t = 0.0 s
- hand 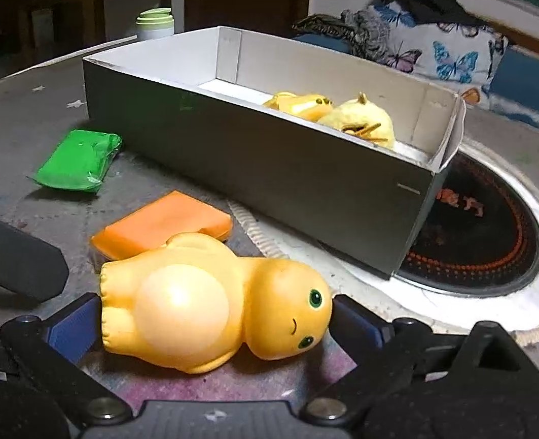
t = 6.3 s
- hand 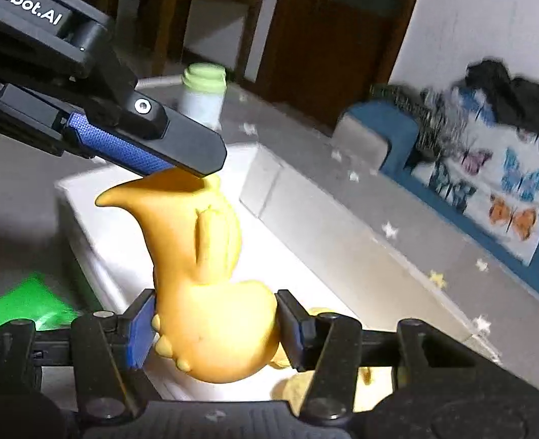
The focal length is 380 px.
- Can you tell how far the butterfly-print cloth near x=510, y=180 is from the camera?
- 127.0 cm from the camera.
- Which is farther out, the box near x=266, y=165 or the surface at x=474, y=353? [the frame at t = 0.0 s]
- I'd go with the box near x=266, y=165.
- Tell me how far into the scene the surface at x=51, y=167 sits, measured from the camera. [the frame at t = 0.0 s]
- 22.4 cm or so.
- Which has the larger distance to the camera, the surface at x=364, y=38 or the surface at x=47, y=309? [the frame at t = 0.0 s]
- The surface at x=364, y=38 lies farther out.
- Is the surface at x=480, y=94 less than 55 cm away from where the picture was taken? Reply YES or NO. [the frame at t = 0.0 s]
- NO
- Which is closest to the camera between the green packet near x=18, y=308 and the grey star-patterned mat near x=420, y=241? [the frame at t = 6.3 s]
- The green packet.
